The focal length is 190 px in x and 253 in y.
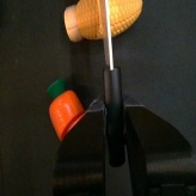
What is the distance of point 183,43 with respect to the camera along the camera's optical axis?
0.202 metres

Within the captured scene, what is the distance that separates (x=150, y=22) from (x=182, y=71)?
0.055 metres

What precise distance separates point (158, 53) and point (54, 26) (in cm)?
11.9

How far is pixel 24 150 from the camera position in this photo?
22.9 cm

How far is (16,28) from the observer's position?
0.214m

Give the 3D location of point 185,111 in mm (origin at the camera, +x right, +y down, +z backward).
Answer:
(100, 12, -209)

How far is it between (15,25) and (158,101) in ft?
0.576

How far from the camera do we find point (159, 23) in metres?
0.202

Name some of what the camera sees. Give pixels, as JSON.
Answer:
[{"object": "corn", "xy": [123, 10]}]

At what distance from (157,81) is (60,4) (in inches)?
4.99

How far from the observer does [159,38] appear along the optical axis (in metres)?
0.203

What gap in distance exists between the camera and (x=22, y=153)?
230 millimetres

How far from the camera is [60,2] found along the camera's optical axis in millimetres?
206

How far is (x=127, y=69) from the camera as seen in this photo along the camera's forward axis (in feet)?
0.686

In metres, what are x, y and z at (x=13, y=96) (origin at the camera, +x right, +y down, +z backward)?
(-0.098, -0.002, -0.223)
